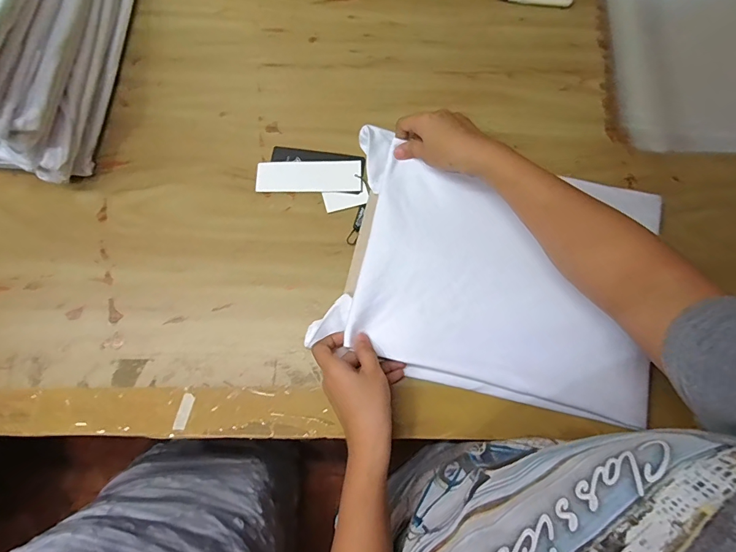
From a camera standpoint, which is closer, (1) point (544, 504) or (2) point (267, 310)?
(1) point (544, 504)

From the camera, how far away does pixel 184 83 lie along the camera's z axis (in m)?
0.500

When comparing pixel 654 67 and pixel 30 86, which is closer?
pixel 30 86

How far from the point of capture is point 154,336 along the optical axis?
42.4 centimetres

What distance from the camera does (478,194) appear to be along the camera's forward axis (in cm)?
44.4

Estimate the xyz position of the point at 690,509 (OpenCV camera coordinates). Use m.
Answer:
(0.152, 0.110, 0.192)

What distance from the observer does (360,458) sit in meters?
0.333

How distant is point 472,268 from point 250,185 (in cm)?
26.8

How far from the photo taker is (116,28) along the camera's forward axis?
50.8 cm

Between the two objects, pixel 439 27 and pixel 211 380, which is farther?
pixel 439 27

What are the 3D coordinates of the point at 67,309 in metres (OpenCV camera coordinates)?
(-0.317, 0.035, 0.430)

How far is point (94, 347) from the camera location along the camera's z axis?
1.371ft

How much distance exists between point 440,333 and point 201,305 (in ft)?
0.829

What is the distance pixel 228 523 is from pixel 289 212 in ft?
2.032

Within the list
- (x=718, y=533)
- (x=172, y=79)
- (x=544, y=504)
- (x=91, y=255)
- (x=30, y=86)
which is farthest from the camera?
(x=172, y=79)

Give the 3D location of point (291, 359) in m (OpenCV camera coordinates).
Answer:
(-0.079, 0.086, 0.422)

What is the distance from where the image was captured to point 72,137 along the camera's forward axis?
43.2cm

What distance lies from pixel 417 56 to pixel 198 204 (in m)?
0.328

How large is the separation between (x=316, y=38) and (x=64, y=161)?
0.327m

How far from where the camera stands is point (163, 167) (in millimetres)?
477

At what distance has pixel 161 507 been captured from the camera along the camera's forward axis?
2.411 feet

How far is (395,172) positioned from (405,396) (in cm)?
24.4

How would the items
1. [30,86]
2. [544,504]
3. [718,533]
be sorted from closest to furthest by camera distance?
[718,533] < [544,504] < [30,86]
